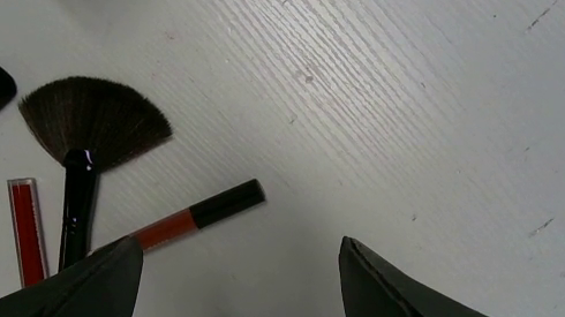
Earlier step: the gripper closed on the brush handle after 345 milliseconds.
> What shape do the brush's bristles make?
A spread-out fan
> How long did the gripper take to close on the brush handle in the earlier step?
345 milliseconds
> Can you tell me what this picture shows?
A dark-bristled brush and two reddish tube-like items lie on a worn, light-coloured surface, with black gripper fingers at the bottom edge.
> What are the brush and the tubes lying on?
They are lying on a pale, scuffed, scratched surface.
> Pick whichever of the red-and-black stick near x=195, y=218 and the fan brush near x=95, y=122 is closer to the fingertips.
red-and-black stick
